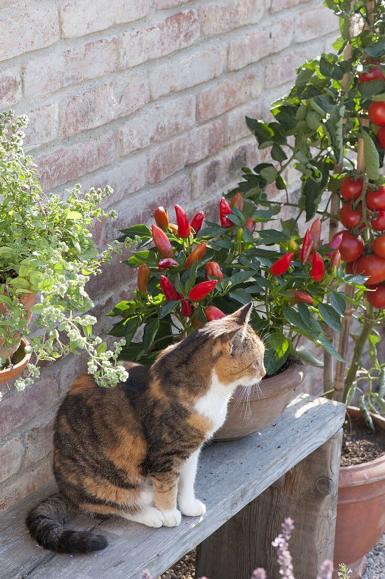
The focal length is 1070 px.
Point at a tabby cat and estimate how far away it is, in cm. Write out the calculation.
Position in the image: (144, 435)
Edge pixels: (40, 544), (250, 302)
Apparent size = √((250 − 40)² + (544 − 302)²) = 320 px
Physical size ≈ 51.5 cm
Distance from the camera = focal length × physical size / apparent size = 1070 × 51.5 / 320 = 172.2 cm
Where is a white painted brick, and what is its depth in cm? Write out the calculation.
Position in the image: (70, 67)
Edge pixels: (24, 82), (116, 50)
Apparent size = √((116 − 24)² + (82 − 50)²) = 97 px
Physical size ≈ 16.7 cm
Distance from the camera = focal length × physical size / apparent size = 1070 × 16.7 / 97 = 184.2 cm
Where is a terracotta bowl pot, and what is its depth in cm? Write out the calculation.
Position in the image: (260, 402)
Edge pixels: (214, 439), (303, 366)
Apparent size = √((303 − 214)² + (439 − 366)²) = 115 px
Physical size ≈ 20.2 cm
Distance from the camera = focal length × physical size / apparent size = 1070 × 20.2 / 115 = 187.9 cm
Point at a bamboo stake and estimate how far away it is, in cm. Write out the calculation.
Position in the image: (332, 233)
Edge pixels: (326, 390), (346, 46)
Apparent size = √((346 − 326)² + (390 − 46)²) = 345 px
Physical size ≈ 74.2 cm
Distance from the camera = focal length × physical size / apparent size = 1070 × 74.2 / 345 = 230.1 cm
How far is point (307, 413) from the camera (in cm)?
205.6
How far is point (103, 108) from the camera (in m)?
1.92
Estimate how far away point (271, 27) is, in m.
2.32
